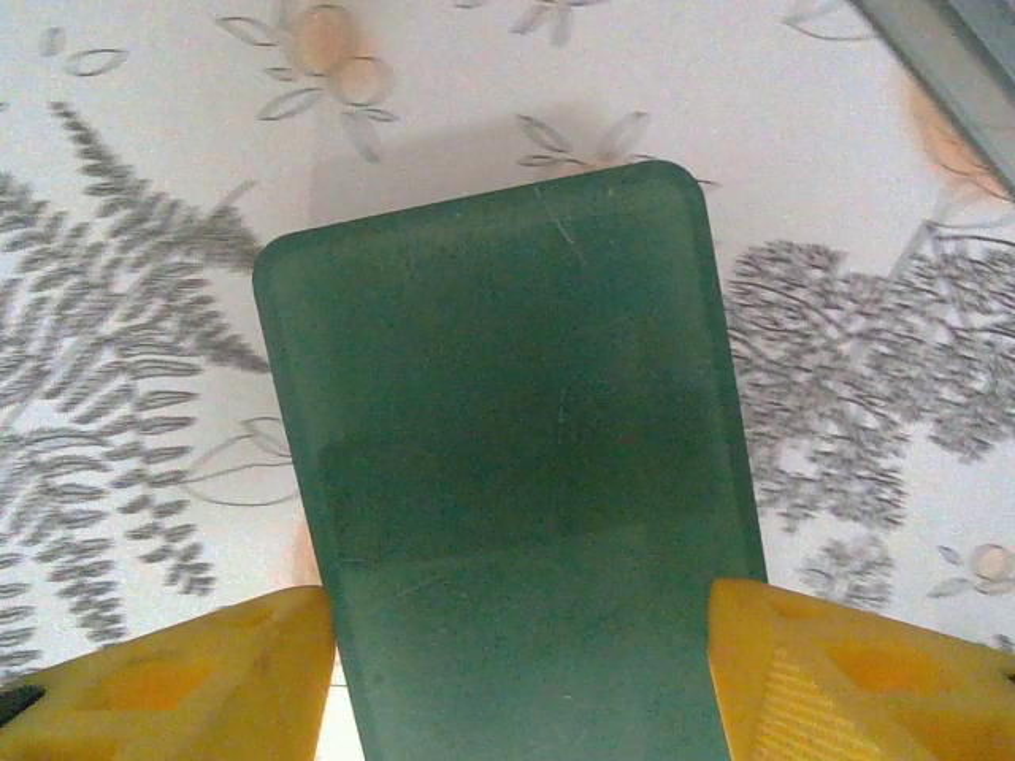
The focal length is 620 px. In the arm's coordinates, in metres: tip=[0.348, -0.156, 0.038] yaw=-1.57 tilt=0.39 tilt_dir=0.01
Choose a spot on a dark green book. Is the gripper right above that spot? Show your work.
Dark green book: at (516, 478)
Going straight down, the gripper lands at: (519, 596)
Error right in the picture ≈ 0.000 m
Error up in the picture ≈ 0.020 m
Picture right, in the arm's axes = (cos(yaw), sin(yaw)) = (cos(-1.57), sin(-1.57)) = (0.001, -1.000)
Picture up, in the arm's axes = (-sin(yaw), cos(yaw)) = (1.000, 0.001)
Move = error right × picture right + error up × picture up = 0.000 × (0.001, -1.000) + 0.020 × (1.000, 0.001) = (0.020, 0.000) m
New position = tip + move = (0.348, -0.156) + (0.020, 0.000) = (0.368, -0.156) m
Length of the move = √(0.020² + 0.000²) = 0.02000 m
Lined up (within 0.02 m)? 0.02000 ≥ 0.02, so no
